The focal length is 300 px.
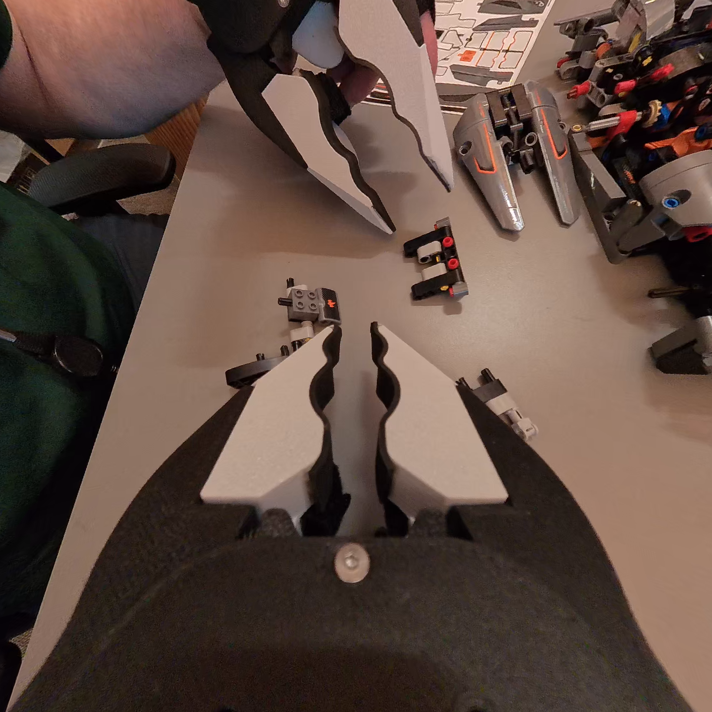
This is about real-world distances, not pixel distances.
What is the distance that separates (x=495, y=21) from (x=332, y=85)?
20.8cm

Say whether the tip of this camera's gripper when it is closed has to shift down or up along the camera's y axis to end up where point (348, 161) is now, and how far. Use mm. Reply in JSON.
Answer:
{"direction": "up", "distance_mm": 97}

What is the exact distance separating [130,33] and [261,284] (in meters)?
0.209

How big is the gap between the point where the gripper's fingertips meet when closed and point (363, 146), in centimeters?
18.2

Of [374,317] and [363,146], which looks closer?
[374,317]

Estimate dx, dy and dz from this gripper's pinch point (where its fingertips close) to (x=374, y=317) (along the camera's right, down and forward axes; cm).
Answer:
(1.1, -0.9, 3.7)

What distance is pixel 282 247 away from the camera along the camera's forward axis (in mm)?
223

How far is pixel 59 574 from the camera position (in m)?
0.167

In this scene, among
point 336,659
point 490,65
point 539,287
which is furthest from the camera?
point 490,65

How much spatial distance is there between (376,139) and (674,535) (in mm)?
304

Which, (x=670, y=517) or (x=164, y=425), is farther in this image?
(x=164, y=425)

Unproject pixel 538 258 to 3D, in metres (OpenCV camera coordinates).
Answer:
(0.112, -0.060, 0.183)

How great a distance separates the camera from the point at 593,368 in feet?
0.513

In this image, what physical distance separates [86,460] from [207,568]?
25.1 centimetres

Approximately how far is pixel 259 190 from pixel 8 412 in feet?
0.740

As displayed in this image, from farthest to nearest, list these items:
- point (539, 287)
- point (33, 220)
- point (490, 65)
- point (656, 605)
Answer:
1. point (490, 65)
2. point (33, 220)
3. point (539, 287)
4. point (656, 605)

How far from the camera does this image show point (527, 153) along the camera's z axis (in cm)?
19.1

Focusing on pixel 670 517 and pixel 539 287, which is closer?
pixel 670 517

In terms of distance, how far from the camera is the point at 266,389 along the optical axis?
92 mm

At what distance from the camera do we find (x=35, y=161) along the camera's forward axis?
145.4 cm

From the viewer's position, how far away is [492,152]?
198 mm

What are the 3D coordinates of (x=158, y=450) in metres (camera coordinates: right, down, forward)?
(-0.121, 0.058, 0.184)

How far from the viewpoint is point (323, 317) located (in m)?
0.183

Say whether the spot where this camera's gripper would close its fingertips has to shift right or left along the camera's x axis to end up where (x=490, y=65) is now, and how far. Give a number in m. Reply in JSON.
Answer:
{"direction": "right", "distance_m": 0.112}

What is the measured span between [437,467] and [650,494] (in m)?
0.135

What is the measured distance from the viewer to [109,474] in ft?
0.602

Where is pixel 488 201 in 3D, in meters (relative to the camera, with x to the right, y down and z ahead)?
(0.087, -0.102, 0.197)
